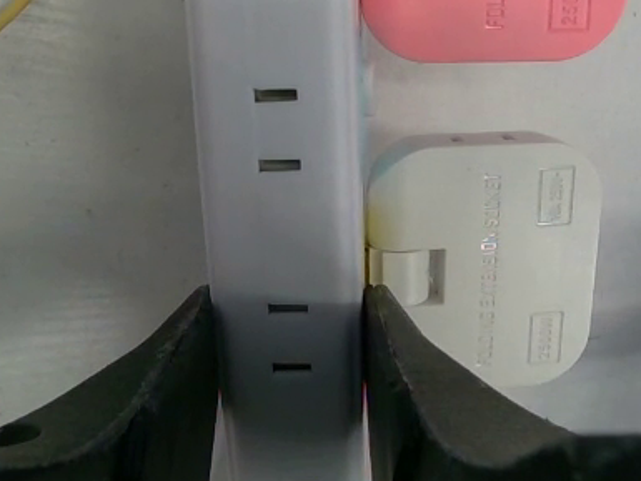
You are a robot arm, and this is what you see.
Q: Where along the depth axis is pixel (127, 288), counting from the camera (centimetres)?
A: around 19 cm
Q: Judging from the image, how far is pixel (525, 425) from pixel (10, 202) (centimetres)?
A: around 14 cm
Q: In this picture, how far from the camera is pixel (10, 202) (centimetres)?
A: around 16 cm
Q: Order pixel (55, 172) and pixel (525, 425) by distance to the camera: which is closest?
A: pixel (525, 425)
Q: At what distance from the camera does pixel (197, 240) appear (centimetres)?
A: around 19 cm
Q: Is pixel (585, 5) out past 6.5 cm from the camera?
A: yep
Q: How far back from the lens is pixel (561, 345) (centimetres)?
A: around 17 cm
